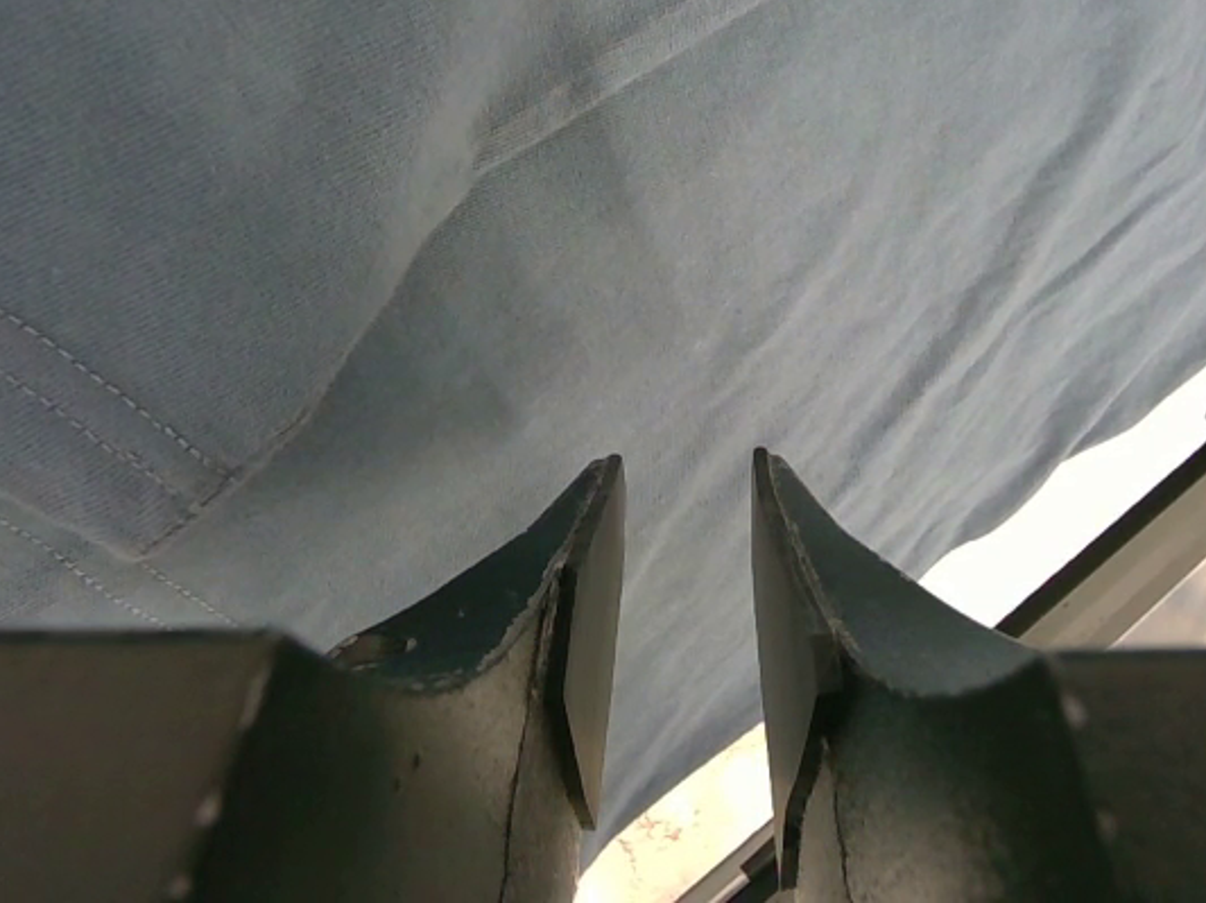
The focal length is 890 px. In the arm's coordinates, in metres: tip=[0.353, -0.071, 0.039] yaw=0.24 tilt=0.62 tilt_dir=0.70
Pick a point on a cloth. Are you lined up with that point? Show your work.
Cloth: at (702, 112)
Going straight down, the gripper lands at: (596, 381)
Gap right in the picture: about 0.022 m
Gap up in the picture: about 0.049 m
Picture right, in the arm's axes = (cos(yaw), sin(yaw)) = (cos(0.24), sin(0.24)) = (0.971, 0.238)
Picture up, in the arm's axes = (-sin(yaw), cos(yaw)) = (-0.238, 0.971)
Move = gap right * picture right + gap up * picture up = 0.022 * (0.971, 0.238) + 0.049 * (-0.238, 0.971) = (0.010, 0.053) m
New position = tip + move = (0.353, -0.071) + (0.010, 0.053) = (0.363, -0.018) m
Length of the move = sqrt(0.010^2 + 0.053^2) = 0.054 m
Lined up (within 0.02 m)? 0.054 >= 0.02, so no
